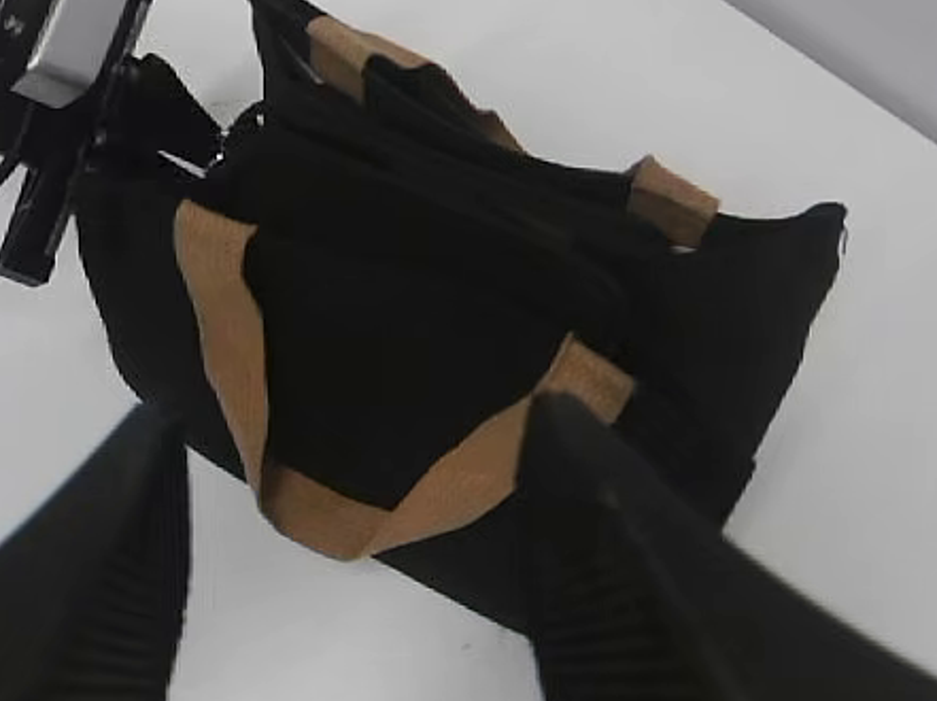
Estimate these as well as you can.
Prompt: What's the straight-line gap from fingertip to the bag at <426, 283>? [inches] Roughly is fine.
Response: 8

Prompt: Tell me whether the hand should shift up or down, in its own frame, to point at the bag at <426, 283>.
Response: down

